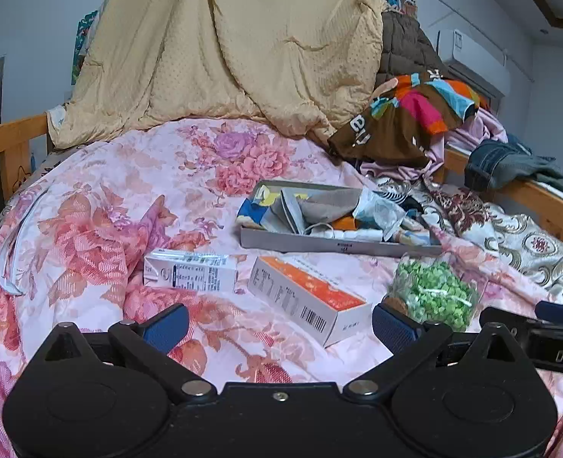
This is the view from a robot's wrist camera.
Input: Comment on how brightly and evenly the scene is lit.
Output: The scene is brightly and fairly evenly lit, with no deep shadows over the bed.
Input: So how far away from us is the spot at (492, 144) in this picture, in mm? A rough figure will do. Return JSON.
Output: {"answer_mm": 555}
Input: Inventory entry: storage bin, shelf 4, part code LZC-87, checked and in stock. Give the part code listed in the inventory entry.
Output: LZC-87
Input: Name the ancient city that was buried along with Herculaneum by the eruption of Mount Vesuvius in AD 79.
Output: The city was Pompeii.
Input: Identify the one closer to the camera: the flat grey box at (338, 246) or the beige quilt at (232, 51). Return JSON.
Output: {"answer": "flat grey box"}
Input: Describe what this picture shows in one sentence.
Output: Black gripper parts with blue pads are in front of a bed with a pink floral sheet, on which sit two cartons, a grey box of assorted items and a green netted bundle, with blankets and clothes piled behind.
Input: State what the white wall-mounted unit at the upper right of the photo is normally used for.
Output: It looks like an air conditioner, which is normally used to cool a room.
Input: Tell me how far into the scene the pink floral sheet at (133, 188) sits, measured from the camera. (Unit: mm) A rough figure will do. Return JSON.
Output: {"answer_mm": 481}
Input: I want to know how far the white carton at (190, 271) is from the camera. (Unit: mm) A rough figure will do. Return JSON.
Output: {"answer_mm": 312}
